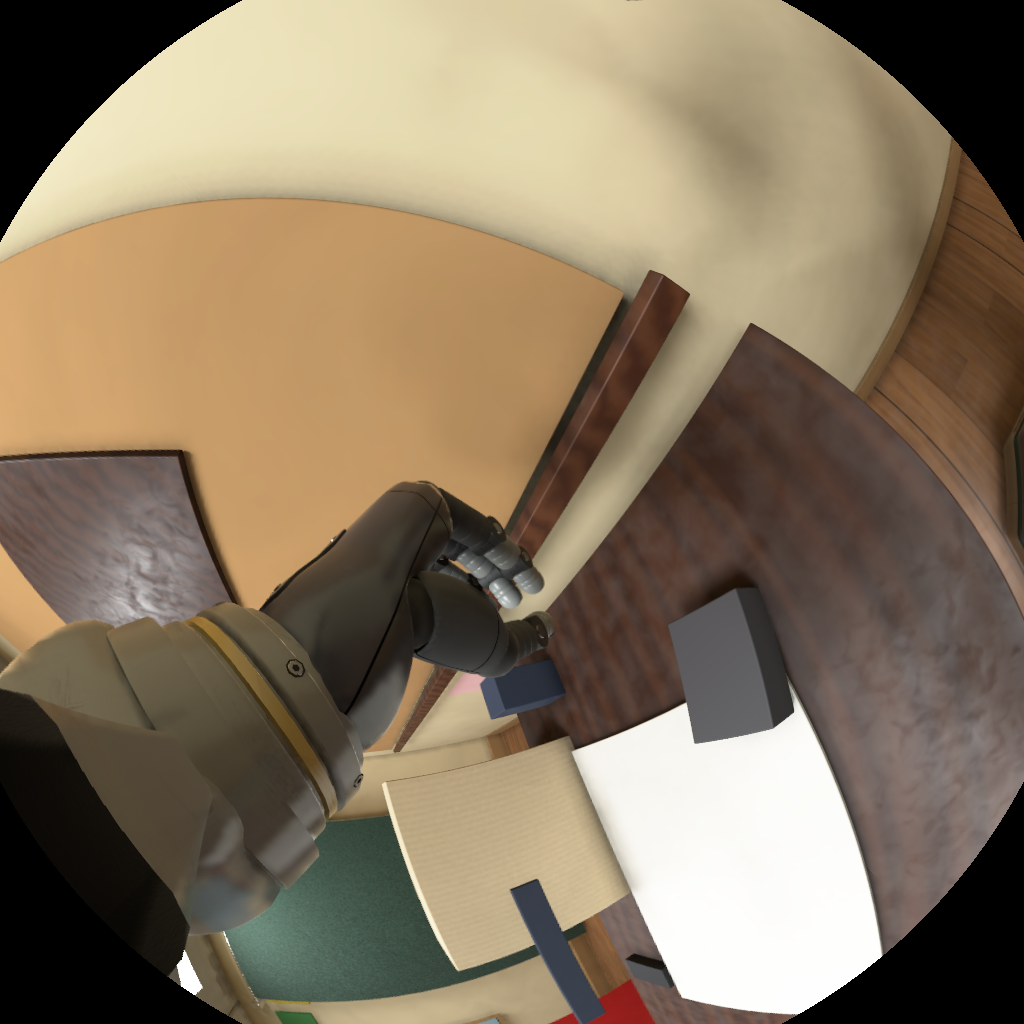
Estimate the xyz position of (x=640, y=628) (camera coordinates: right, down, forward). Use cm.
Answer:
(16.6, 15.0, 41.2)

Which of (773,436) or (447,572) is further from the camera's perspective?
(773,436)

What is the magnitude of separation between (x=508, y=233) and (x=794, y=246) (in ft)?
1.277

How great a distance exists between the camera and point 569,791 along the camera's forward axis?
0.439 metres

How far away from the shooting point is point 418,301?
20.6cm

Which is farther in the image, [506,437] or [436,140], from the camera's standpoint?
[506,437]

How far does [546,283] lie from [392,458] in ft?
0.644

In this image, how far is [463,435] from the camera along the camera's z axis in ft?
1.002

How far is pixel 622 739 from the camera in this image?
0.399 m

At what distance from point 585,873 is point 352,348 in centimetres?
73.4

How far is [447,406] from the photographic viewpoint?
0.278 meters

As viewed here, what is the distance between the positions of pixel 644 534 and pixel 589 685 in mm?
257

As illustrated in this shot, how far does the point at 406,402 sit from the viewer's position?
10.32 inches

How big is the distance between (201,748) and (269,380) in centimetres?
25.8

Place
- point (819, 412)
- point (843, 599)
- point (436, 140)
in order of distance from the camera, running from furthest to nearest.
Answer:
point (819, 412), point (843, 599), point (436, 140)

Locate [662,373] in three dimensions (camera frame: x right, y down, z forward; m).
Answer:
(0.175, -0.161, 0.358)

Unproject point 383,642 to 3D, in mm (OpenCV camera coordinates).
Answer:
(-30, 31, 74)

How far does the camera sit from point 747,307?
1.020 feet

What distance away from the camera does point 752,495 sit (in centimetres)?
28.8

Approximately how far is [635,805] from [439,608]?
510 mm

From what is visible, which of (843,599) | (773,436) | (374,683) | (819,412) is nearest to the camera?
(374,683)

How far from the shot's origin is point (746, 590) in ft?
0.856

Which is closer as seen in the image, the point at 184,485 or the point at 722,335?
the point at 184,485
